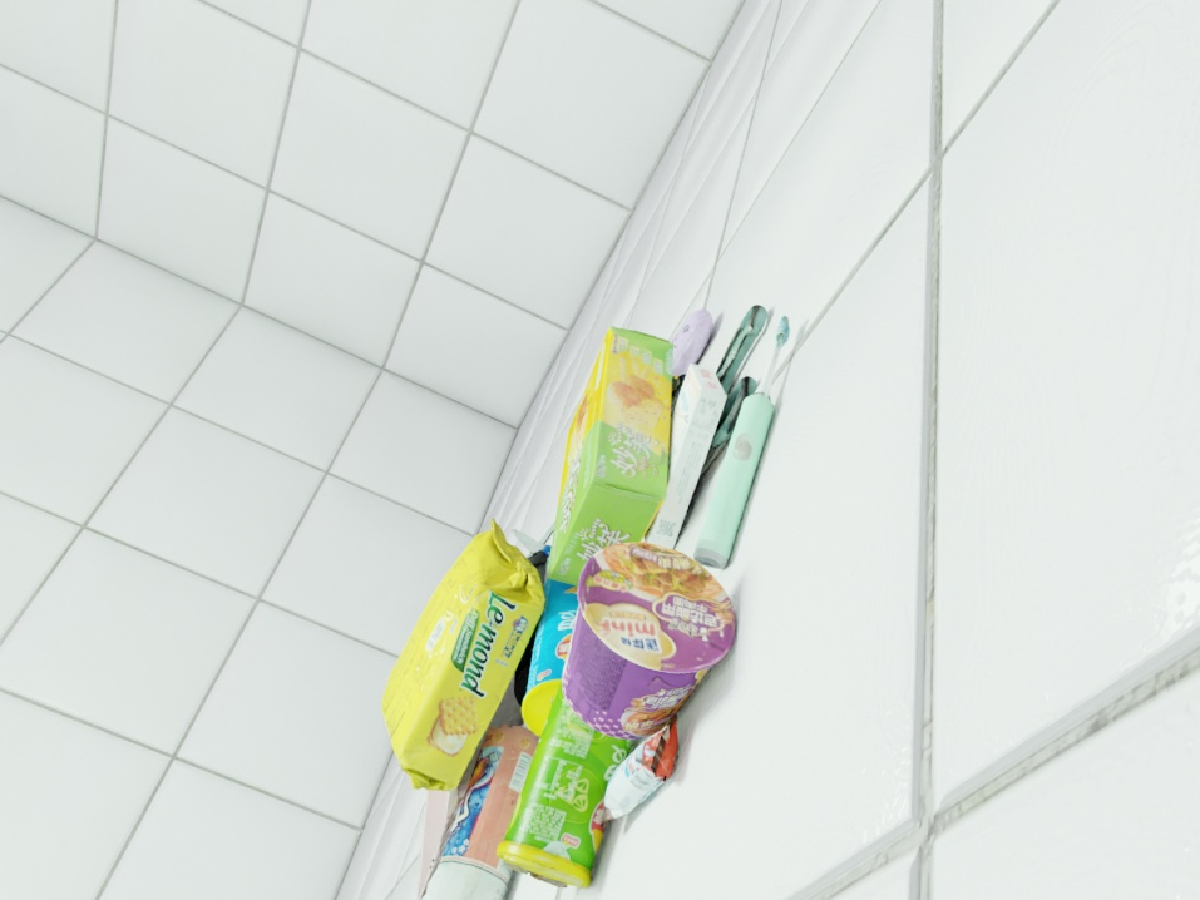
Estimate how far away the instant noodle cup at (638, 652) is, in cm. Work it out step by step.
Opposite edges: (642, 542), (642, 739)
Physical span ≈ 13.4 cm
Span in the image = 739 − 542 = 197 px
Focal length ≈ 1150 px
Depth = focal length × physical span ÷ span in the image = 1150 × 13.4 ÷ 197 = 78.2 cm
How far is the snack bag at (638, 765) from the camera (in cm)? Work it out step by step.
Opposite edges: (678, 730), (604, 809)
Physical span ≈ 7.3 cm
Span in the image = √((678 − 604)² + (809 − 730)²) = 108 px
Depth = focal length × physical span ÷ span in the image = 1150 × 7.3 ÷ 108 = 77.7 cm
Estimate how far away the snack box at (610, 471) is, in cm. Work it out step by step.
Opposite edges: (612, 327), (576, 583)
Physical span ≈ 24.7 cm
Span in the image = √((612 − 576)² + (583 − 327)²) = 259 px
Depth = focal length × physical span ÷ span in the image = 1150 × 24.7 ÷ 259 = 109.7 cm
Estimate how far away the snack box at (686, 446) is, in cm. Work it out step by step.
Opposite edges: (711, 370), (652, 544)
Physical span ≈ 16.6 cm
Span in the image = √((711 − 652)² + (544 − 370)²) = 184 px
Depth = focal length × physical span ÷ span in the image = 1150 × 16.6 ÷ 184 = 103.8 cm
